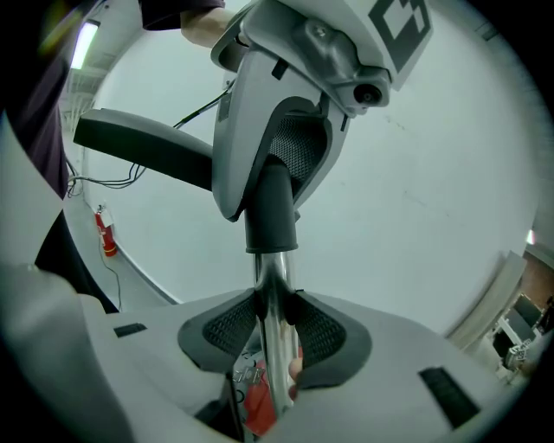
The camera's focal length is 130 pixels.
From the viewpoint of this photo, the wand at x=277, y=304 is 75 millimetres away.
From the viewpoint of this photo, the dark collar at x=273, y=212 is 105 millimetres away.
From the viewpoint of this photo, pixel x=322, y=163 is 119 millimetres away.
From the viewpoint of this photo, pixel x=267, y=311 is 74 millimetres away.
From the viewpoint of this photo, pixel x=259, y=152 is 84 millimetres away.
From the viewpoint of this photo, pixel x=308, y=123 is 111 millimetres away.
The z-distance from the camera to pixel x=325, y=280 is 345 millimetres.
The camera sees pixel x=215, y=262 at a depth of 377 millimetres.
